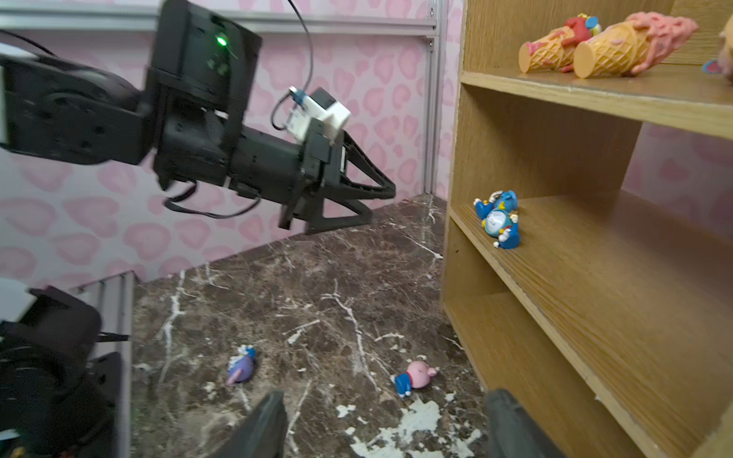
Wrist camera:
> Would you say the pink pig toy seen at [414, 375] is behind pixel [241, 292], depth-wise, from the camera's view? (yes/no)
no
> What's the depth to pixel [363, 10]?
approx. 26.4 in
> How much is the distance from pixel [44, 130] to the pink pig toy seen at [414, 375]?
approx. 15.0 in
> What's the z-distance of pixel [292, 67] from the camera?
approx. 25.5 in
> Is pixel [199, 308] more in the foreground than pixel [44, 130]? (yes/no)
no
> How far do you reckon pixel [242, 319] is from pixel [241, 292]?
approx. 2.7 in
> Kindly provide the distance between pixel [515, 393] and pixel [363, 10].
approx. 28.1 in
